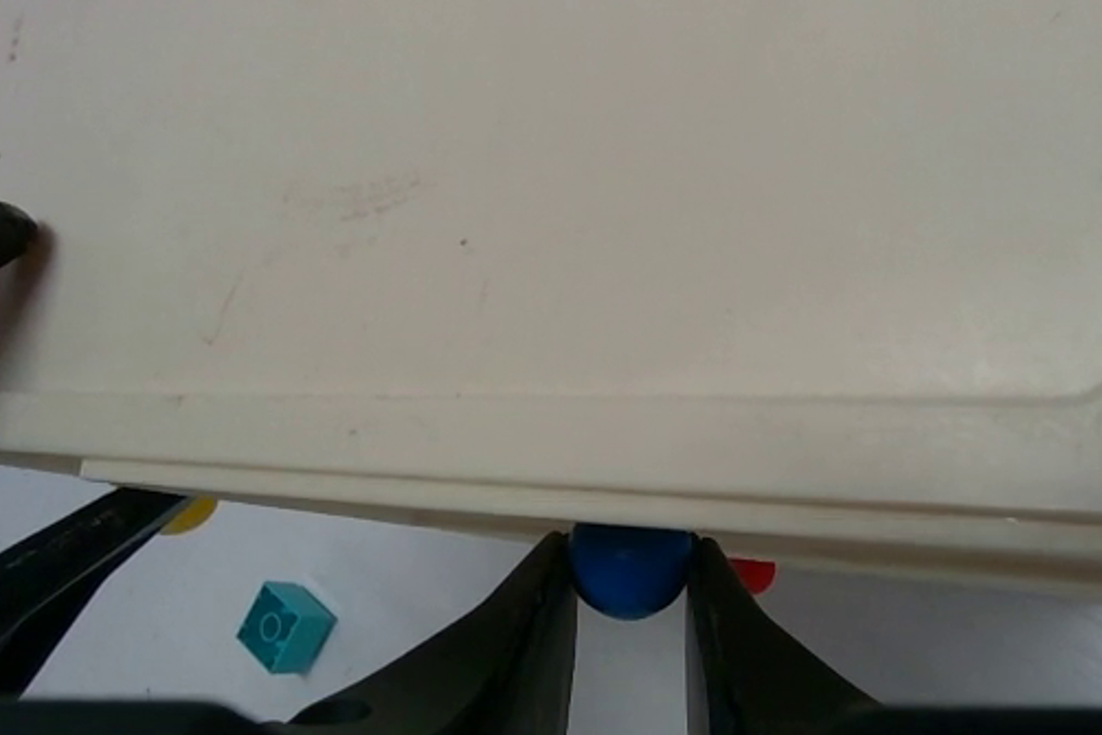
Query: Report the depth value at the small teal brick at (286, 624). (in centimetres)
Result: 40.7 cm
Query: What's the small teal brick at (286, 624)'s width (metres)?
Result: 0.040 m
